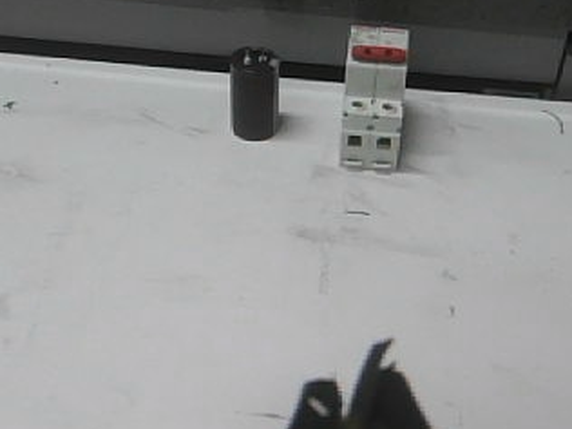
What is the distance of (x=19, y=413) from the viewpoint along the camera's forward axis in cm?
40.4

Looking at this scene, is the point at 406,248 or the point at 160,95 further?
the point at 160,95

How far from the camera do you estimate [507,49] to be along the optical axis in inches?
23.06

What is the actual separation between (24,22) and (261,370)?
32.4 centimetres

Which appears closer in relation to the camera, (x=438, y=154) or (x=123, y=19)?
(x=438, y=154)

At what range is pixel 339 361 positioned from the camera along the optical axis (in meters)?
0.427

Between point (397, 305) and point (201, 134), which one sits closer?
point (397, 305)

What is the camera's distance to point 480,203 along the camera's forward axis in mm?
515

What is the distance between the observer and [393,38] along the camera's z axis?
0.515m

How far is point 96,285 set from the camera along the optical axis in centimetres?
46.3

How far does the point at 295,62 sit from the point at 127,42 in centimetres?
11.6

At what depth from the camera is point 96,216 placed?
502 mm

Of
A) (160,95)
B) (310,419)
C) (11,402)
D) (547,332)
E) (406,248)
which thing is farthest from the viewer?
(160,95)

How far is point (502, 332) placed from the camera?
0.440m

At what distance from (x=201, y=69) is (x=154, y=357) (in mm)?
256

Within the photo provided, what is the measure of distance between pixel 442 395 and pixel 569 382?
6.2 cm

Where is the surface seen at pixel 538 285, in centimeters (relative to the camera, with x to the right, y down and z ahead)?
(13.3, 3.7, 46.5)

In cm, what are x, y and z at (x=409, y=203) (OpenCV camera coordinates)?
(7.2, -0.6, 51.4)

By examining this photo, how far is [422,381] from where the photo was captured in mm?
418

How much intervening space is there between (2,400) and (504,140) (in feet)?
1.089

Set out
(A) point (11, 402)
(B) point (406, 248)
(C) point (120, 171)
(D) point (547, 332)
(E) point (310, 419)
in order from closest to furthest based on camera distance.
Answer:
1. (E) point (310, 419)
2. (A) point (11, 402)
3. (D) point (547, 332)
4. (B) point (406, 248)
5. (C) point (120, 171)

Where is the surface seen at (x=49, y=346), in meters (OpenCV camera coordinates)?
(-0.112, 0.063, 0.433)

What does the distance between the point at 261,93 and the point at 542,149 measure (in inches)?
7.11
